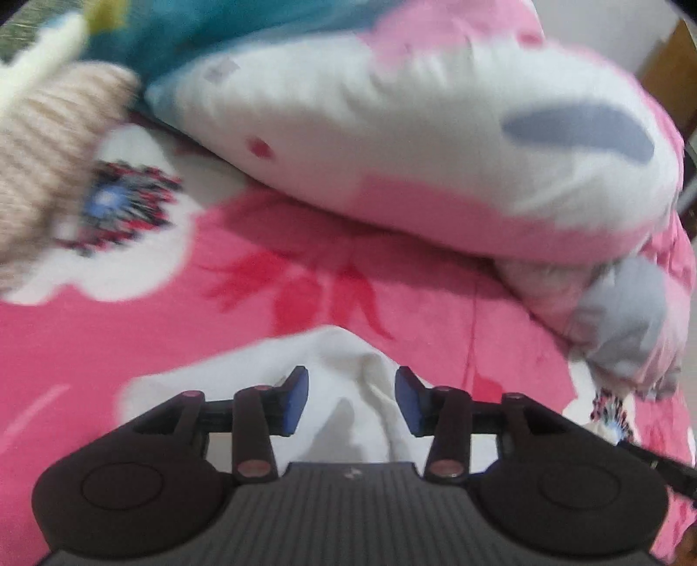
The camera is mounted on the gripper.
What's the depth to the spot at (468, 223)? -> about 24.3 centimeters
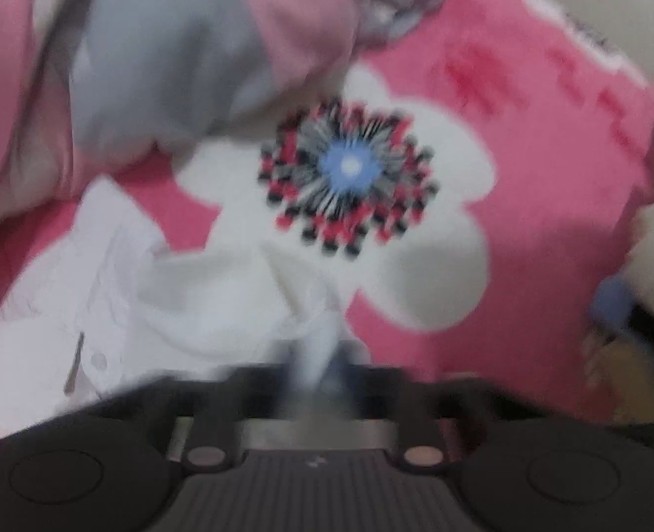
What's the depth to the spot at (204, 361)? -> about 18.7 centimeters
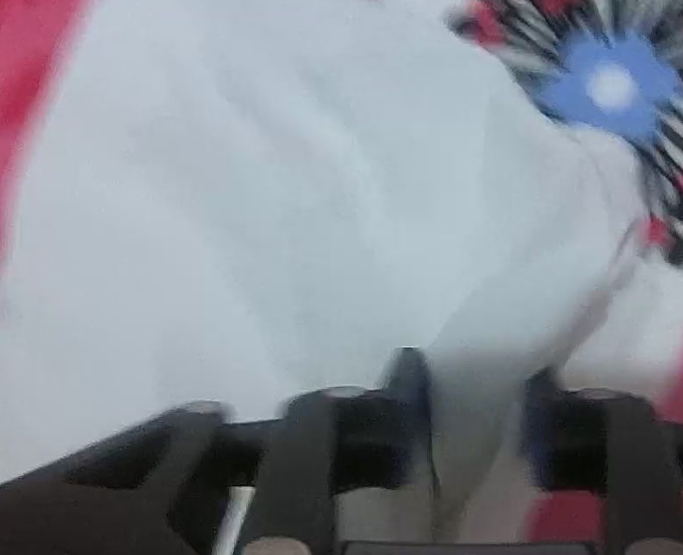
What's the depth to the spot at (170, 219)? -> about 21.6 centimeters
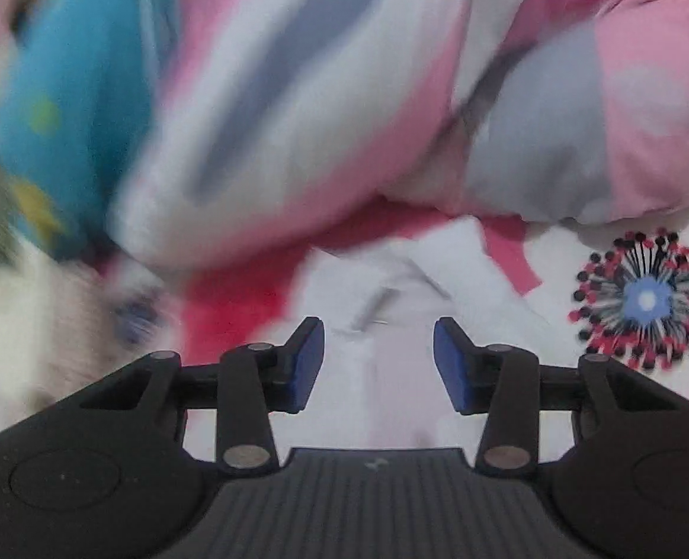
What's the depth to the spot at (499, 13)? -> about 26.8 centimeters
